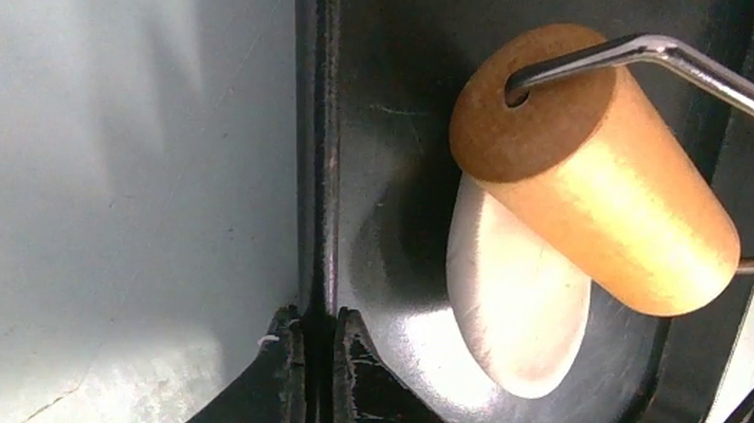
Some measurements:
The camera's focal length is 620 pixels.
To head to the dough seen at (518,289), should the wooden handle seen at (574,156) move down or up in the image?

Down

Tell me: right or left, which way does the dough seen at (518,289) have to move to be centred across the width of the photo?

Left

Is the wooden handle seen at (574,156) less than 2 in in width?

Yes

